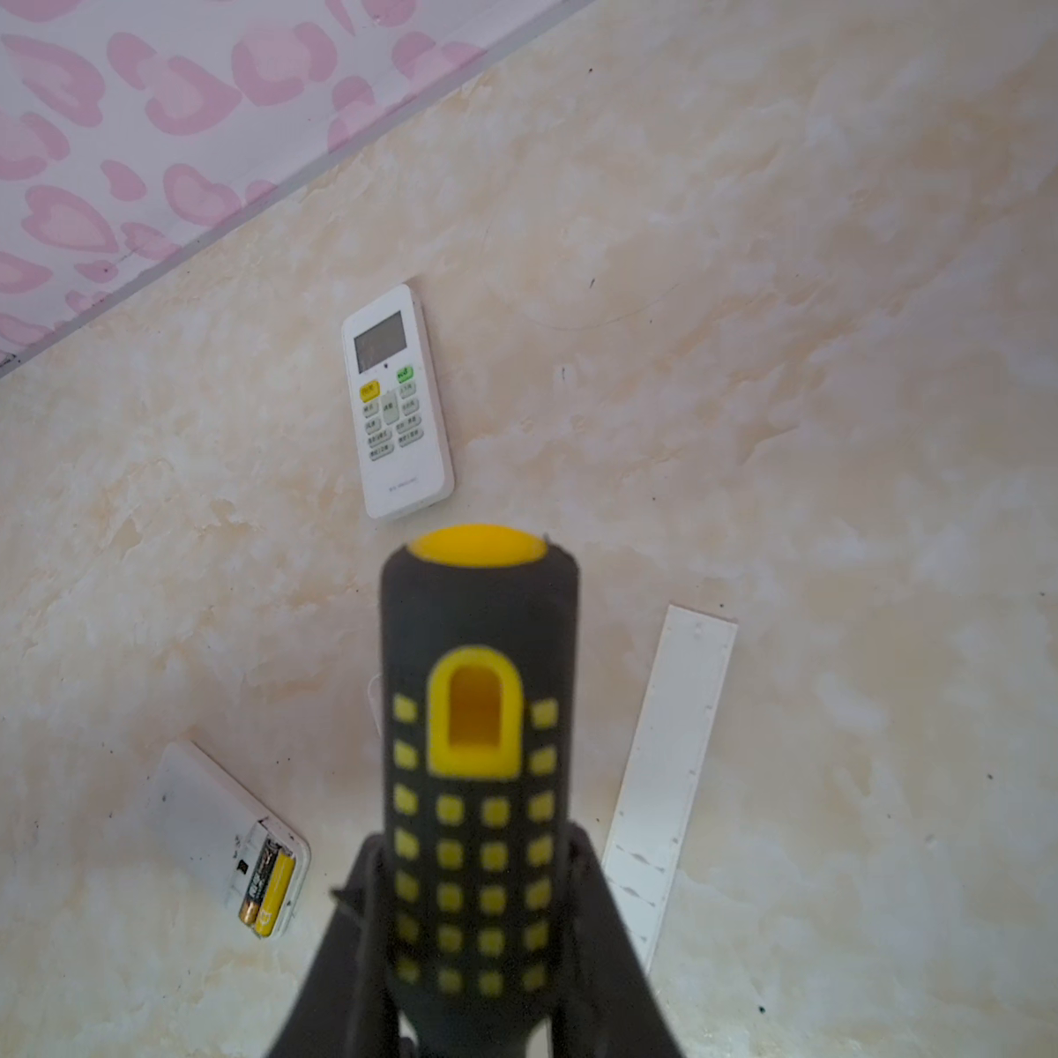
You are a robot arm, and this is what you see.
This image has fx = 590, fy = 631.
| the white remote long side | 5.2 in |
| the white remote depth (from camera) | 14.1 in |
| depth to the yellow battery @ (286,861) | 13.1 in |
